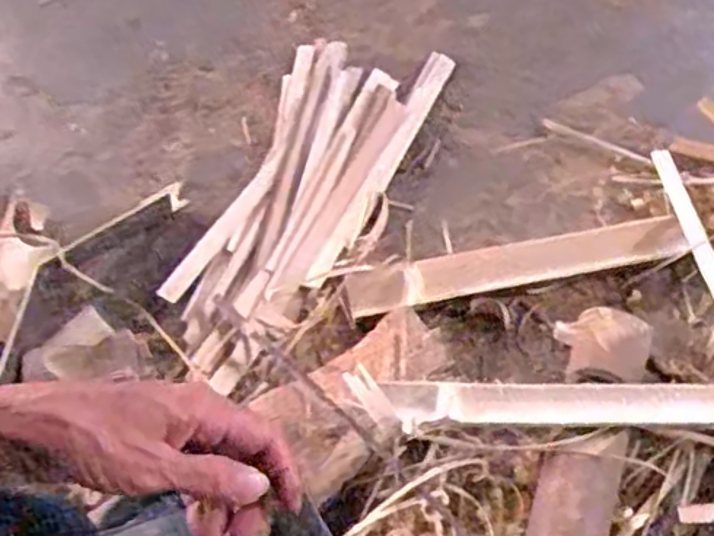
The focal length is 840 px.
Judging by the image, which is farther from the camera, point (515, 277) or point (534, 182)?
point (534, 182)

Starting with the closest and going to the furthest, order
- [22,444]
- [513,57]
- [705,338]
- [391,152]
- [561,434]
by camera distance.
[22,444], [561,434], [705,338], [391,152], [513,57]

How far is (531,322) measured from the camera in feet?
2.89

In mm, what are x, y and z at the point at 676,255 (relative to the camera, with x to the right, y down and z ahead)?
(340, -14, 870)

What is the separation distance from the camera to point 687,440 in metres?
0.73

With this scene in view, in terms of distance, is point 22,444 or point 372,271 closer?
point 22,444

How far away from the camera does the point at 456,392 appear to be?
743mm

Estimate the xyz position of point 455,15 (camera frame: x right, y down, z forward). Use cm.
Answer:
(14.7, -36.7, 125.7)

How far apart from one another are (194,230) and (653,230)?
0.53 m

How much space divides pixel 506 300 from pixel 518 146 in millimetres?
254

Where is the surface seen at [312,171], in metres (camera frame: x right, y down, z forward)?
(-0.051, -0.114, 1.023)

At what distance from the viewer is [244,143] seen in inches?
44.14

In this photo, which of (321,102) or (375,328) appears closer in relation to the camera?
(375,328)

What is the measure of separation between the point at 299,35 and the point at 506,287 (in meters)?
0.54

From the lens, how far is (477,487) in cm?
75.8

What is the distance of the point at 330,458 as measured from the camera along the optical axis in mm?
767

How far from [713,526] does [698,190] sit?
16.04 inches

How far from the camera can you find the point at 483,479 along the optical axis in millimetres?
758

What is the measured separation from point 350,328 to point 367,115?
1.041ft

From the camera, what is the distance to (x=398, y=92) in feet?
3.56

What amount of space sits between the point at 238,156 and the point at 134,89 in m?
0.18

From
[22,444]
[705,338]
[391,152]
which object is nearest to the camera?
[22,444]

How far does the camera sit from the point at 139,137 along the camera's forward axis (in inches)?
44.72
